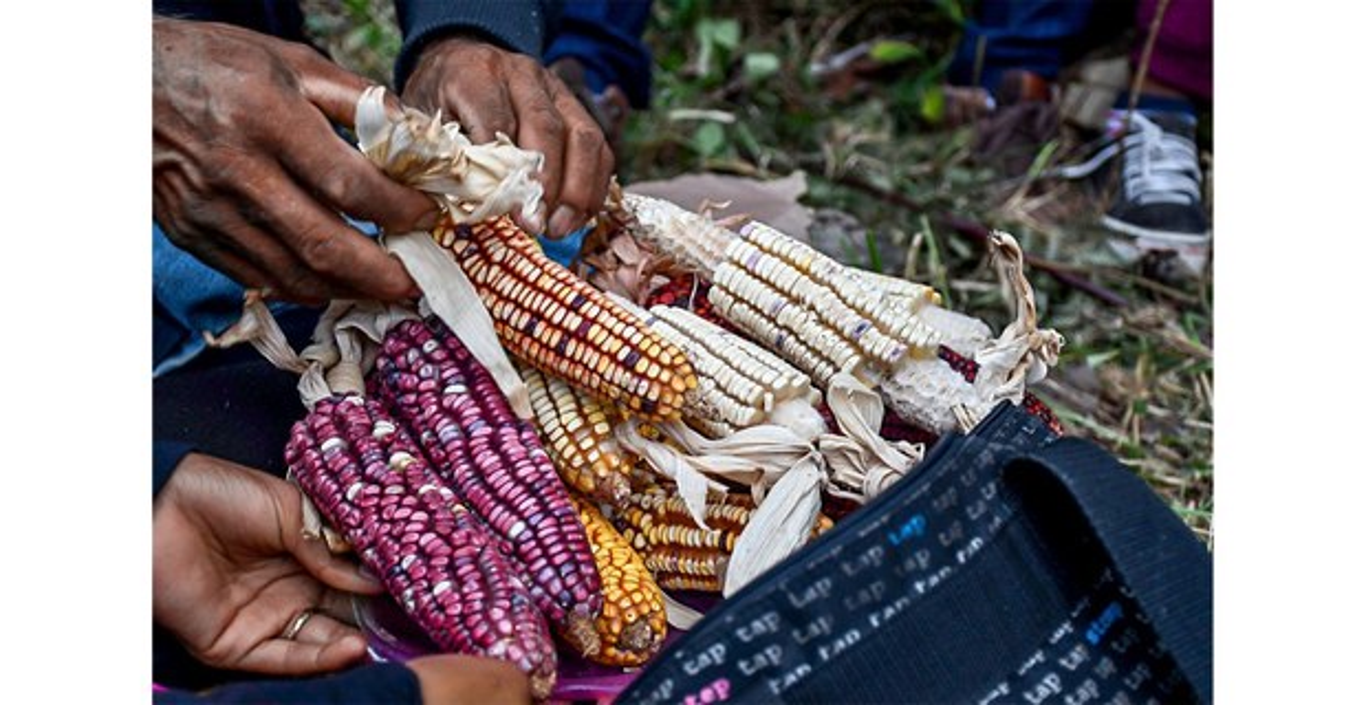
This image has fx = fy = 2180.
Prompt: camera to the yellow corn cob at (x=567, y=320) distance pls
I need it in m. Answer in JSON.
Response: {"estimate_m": 0.881}

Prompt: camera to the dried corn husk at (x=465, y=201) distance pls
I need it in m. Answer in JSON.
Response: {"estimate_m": 0.875}

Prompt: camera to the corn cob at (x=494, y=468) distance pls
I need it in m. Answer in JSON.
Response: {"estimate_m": 0.856}

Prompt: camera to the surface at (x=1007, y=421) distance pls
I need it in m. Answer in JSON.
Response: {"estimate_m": 0.868}

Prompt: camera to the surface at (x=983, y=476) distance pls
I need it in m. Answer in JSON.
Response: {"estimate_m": 0.793}

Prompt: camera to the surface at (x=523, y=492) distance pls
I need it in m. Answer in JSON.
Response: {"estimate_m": 0.848}

